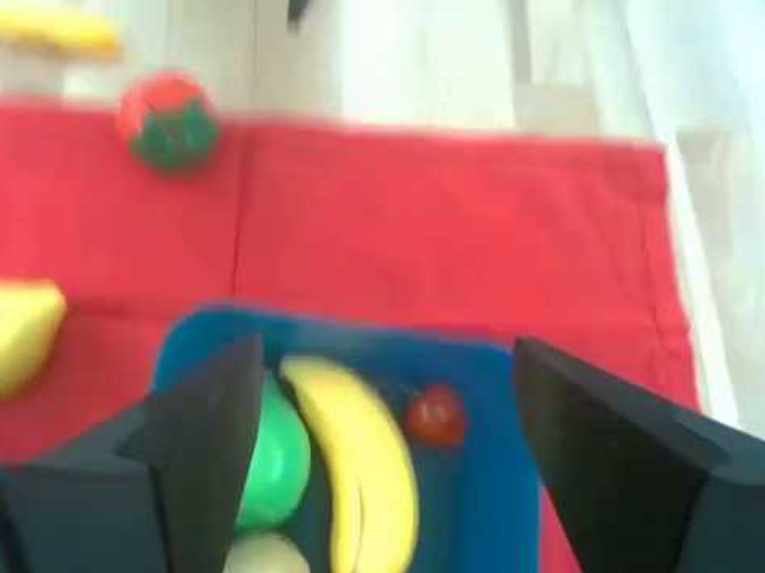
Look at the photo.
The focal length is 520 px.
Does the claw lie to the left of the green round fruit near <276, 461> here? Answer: No.
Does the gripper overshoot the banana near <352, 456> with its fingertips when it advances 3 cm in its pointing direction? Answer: No.
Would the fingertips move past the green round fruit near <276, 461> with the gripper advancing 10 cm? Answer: Yes.
